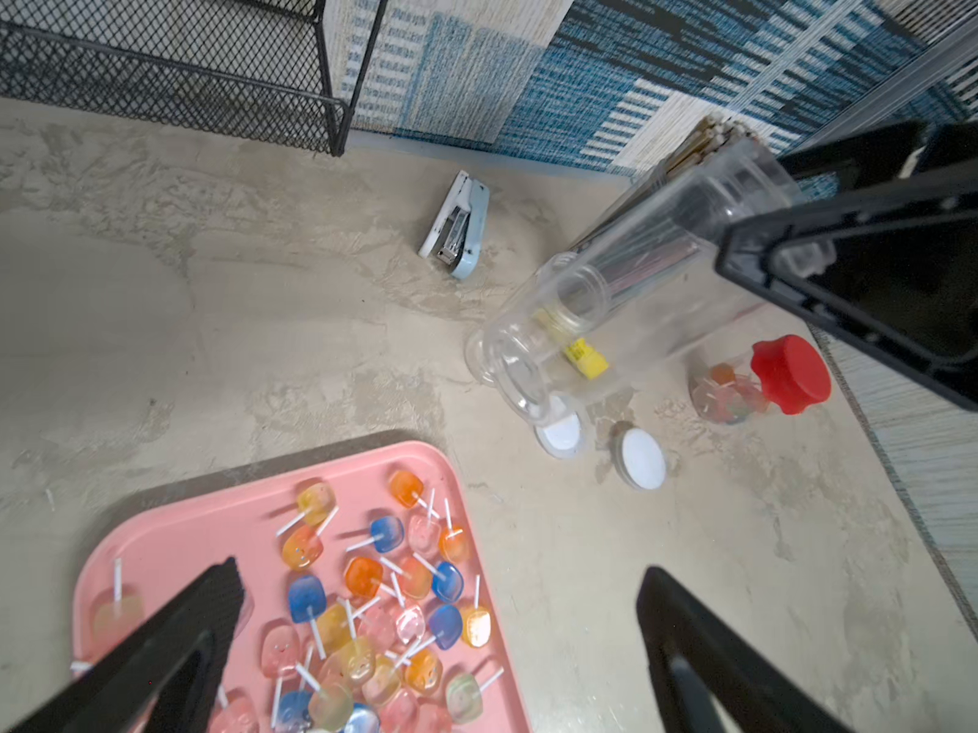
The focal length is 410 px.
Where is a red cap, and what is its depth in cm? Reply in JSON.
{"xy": [787, 362], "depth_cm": 38.4}
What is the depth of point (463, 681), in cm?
25.7
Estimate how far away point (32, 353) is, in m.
0.23
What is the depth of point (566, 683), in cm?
28.9
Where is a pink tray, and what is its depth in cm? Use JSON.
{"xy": [172, 540], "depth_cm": 22.2}
